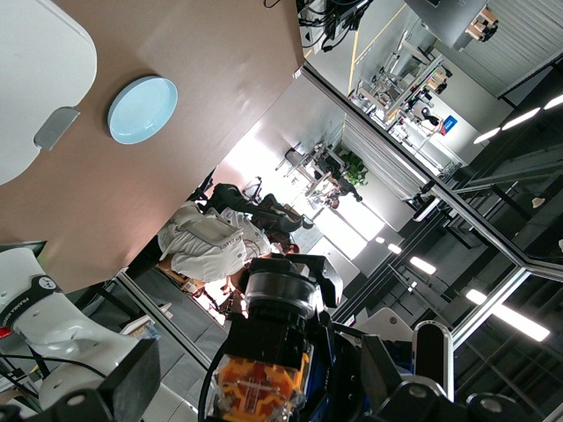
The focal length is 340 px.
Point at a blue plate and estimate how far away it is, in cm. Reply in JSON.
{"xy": [143, 107], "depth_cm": 80.6}
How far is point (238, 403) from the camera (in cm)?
18.4
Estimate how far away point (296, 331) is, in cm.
20.8
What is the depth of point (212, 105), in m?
1.07
